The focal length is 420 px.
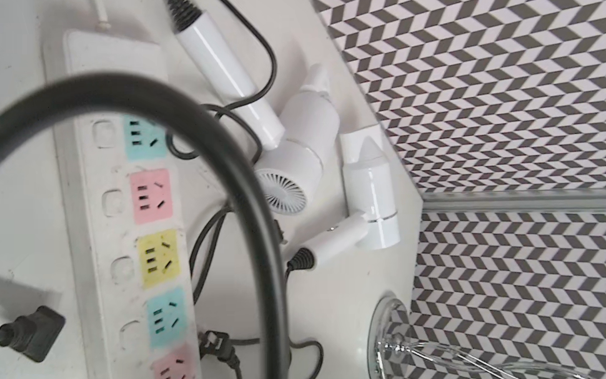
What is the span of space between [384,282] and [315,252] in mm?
317

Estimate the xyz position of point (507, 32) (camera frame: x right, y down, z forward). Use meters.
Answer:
(0.260, -0.194, 0.581)

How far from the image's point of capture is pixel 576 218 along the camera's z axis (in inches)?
35.10

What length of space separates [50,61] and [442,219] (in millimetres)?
891

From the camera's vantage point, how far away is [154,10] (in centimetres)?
34.2

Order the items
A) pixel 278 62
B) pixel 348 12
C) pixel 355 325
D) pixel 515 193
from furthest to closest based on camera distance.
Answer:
pixel 515 193
pixel 355 325
pixel 348 12
pixel 278 62

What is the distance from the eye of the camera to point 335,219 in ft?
2.019

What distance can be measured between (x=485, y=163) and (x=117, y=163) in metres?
0.751

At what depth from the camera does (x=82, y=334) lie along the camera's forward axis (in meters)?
0.277

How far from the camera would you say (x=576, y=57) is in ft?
1.975

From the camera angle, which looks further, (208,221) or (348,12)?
(348,12)

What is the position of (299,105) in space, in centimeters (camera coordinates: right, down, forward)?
(-0.5, -8.4, 44.7)

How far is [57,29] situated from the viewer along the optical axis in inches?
10.42

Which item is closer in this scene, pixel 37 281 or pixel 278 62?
pixel 37 281

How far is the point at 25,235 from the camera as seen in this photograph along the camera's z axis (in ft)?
0.807

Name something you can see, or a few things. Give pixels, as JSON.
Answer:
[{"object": "black cord", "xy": [108, 86]}]

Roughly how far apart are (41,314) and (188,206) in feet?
0.526

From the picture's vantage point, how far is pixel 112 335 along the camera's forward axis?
10.57 inches
